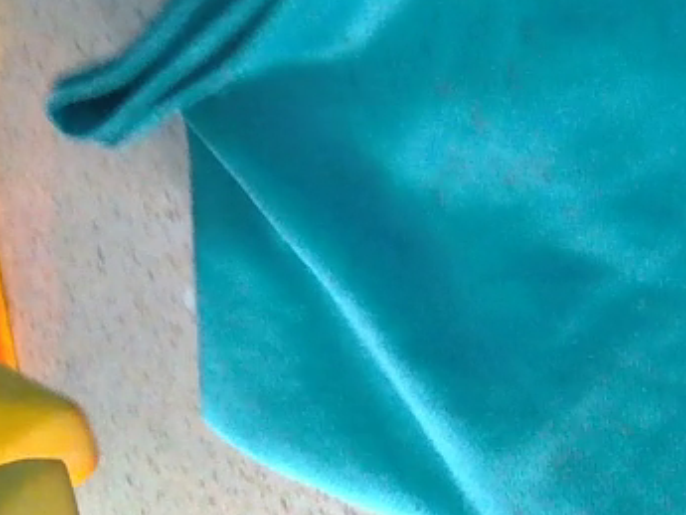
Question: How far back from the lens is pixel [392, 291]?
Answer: It's about 7.4 inches away.

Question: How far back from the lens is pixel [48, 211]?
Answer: It's about 14.1 inches away.

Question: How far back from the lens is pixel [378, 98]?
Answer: It's about 7.1 inches away.

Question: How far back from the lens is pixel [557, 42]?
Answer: It's about 5.9 inches away.

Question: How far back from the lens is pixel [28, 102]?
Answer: It's about 13.7 inches away.

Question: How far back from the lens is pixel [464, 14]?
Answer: It's about 6.2 inches away.

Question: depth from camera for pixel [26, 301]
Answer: 15.8 inches from the camera.

